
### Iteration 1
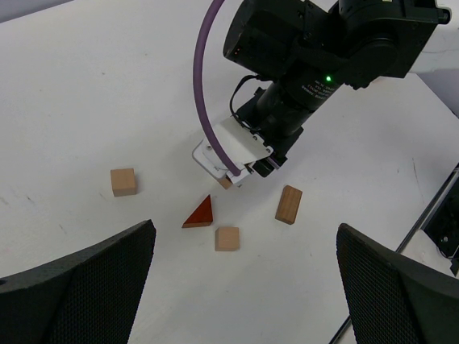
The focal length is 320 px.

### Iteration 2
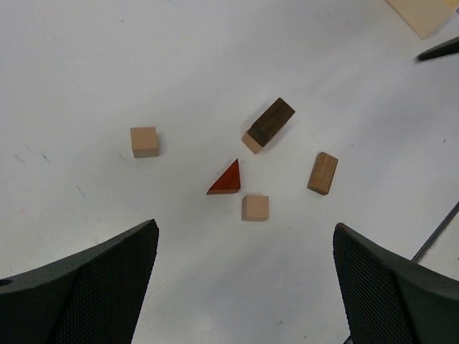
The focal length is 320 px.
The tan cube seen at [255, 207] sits 16.2 inches from the camera.
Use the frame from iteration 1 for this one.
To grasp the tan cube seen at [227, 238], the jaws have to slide left.
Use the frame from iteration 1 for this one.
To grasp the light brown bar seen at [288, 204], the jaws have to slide right.
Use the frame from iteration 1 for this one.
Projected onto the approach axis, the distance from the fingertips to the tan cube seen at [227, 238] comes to 5.9 inches.
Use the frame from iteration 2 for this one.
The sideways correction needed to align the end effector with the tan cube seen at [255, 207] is 0.1 inches right.
